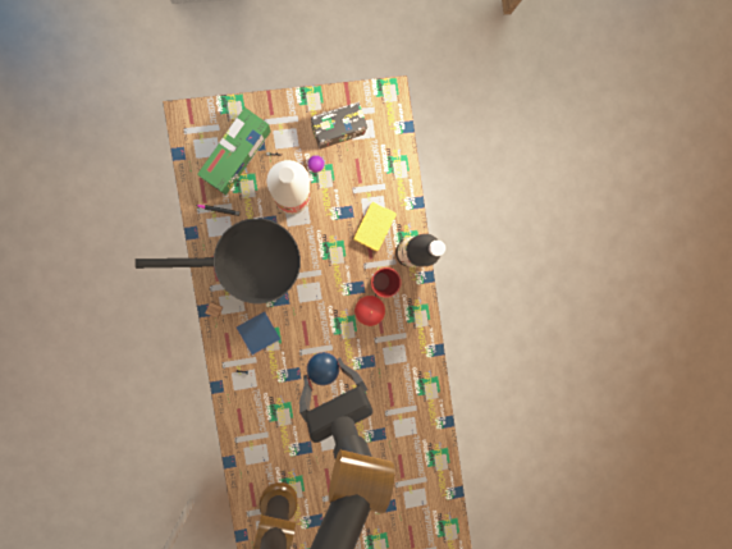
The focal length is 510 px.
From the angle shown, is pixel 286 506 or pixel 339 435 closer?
pixel 339 435

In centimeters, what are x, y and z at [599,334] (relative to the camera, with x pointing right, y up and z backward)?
(108.1, -27.8, -233.3)

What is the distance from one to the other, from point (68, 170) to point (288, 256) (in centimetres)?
132.1

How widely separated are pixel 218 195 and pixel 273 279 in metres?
0.252

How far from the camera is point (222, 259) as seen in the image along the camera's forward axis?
4.111 feet

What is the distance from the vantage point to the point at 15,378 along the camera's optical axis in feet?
6.750

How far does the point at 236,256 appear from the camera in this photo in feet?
4.218

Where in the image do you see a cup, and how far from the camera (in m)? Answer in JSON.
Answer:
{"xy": [385, 282], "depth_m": 1.328}

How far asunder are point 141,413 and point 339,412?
1.579 metres

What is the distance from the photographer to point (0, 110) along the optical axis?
6.698 feet

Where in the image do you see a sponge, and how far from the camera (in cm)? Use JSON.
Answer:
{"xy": [374, 227], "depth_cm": 129.7}

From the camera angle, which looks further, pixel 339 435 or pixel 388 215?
pixel 388 215

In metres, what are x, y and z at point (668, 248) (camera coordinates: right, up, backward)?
(1.414, 0.120, -2.365)

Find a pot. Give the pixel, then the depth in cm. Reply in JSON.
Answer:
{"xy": [247, 261], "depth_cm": 128.9}

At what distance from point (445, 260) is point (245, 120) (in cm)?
124.9

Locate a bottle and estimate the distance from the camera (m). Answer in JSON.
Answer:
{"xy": [289, 187], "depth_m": 1.028}

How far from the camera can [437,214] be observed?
224.1cm

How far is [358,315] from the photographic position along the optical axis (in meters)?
1.267

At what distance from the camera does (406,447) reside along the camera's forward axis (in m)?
1.344

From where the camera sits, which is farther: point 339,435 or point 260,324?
point 260,324

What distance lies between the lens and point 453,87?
2.242 meters
